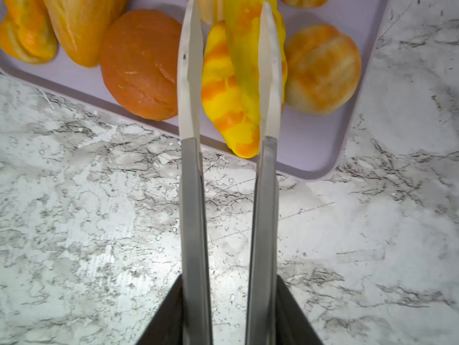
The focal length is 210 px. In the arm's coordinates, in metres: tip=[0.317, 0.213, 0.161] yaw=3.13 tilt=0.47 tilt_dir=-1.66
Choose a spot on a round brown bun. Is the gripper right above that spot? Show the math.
Round brown bun: at (138, 60)
Spot straight below the gripper: (224, 214)
Gap right in the image ≈ -0.074 m
Gap up in the image ≈ 0.136 m
Image right, in the arm's axes = (cos(yaw), sin(yaw)) = (cos(3.13), sin(3.13)) = (-1.000, 0.012)
Image up, in the arm's axes = (-sin(yaw), cos(yaw)) = (-0.012, -1.000)
Move = gap right * image right + gap up * image up = -0.074 * (-1.000, 0.012) + 0.136 * (-0.012, -1.000) = (0.072, -0.137) m
New position = tip + move = (0.317, 0.213) + (0.072, -0.137) = (0.389, 0.076) m
Length of the move = sqrt(0.072^2 + (-0.137)^2) = 0.155 m
Lined up (within 0.02 m)? 0.155 >= 0.02, so no
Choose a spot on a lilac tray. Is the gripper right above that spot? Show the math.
Lilac tray: at (311, 142)
Spot straight below the gripper: (224, 214)
Gap right in the image ≈ 0.098 m
Gap up in the image ≈ 0.075 m
Image right, in the arm's axes = (cos(yaw), sin(yaw)) = (cos(3.13), sin(3.13)) = (-1.000, 0.012)
Image up, in the arm's axes = (-sin(yaw), cos(yaw)) = (-0.012, -1.000)
Move = gap right * image right + gap up * image up = 0.098 * (-1.000, 0.012) + 0.075 * (-0.012, -1.000) = (-0.099, -0.074) m
New position = tip + move = (0.317, 0.213) + (-0.099, -0.074) = (0.218, 0.139) m
Length of the move = sqrt((-0.099)^2 + (-0.074)^2) = 0.124 m
Lined up (within 0.02 m)? 0.124 >= 0.02, so no
